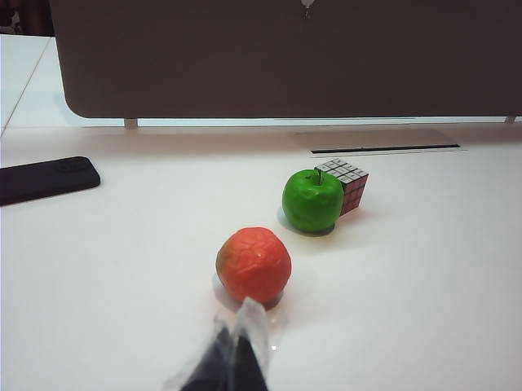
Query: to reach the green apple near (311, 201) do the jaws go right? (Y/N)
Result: Y.
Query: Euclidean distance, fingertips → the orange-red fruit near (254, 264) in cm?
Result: 24.2 centimetres.
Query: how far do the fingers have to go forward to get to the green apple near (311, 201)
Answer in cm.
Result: 32.7 centimetres.
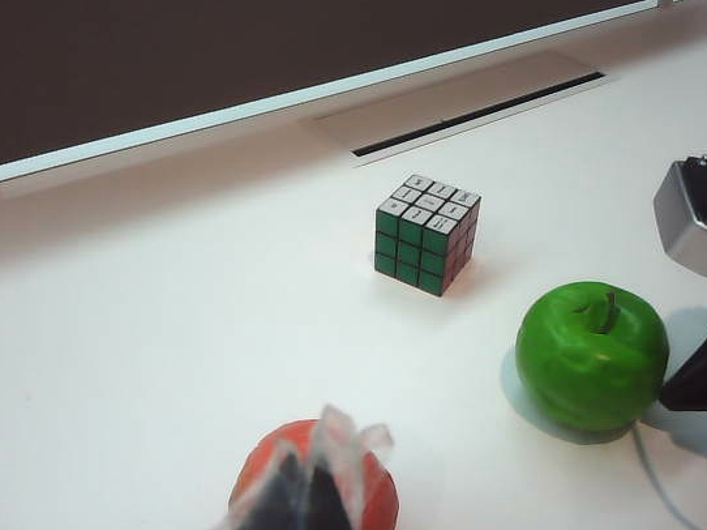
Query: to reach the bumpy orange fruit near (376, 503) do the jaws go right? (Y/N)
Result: Y.
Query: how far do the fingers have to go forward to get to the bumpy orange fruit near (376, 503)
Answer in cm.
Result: 10.0 centimetres.
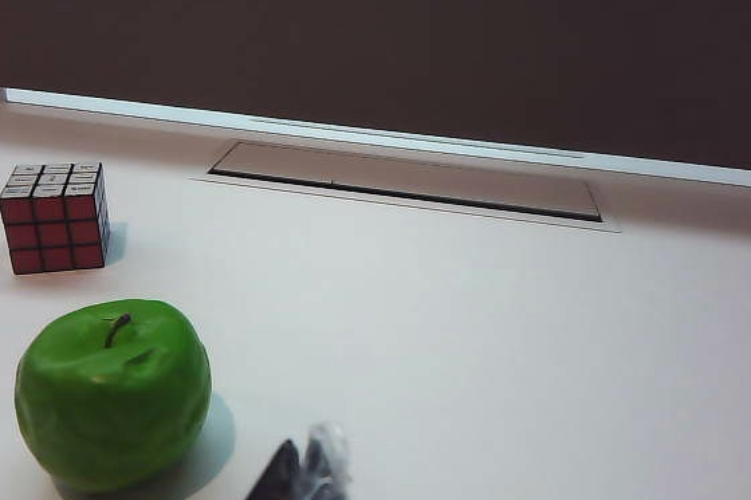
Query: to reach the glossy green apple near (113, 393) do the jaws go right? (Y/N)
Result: N.
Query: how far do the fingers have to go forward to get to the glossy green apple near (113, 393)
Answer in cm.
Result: 10.3 centimetres.
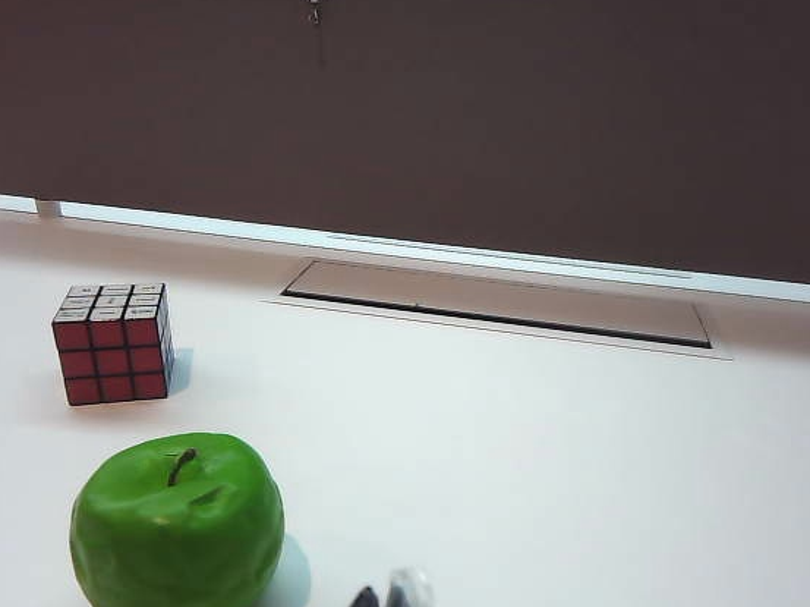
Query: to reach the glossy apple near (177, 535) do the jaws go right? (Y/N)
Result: N.
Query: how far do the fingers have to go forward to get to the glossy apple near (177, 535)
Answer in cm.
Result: 10.3 centimetres.
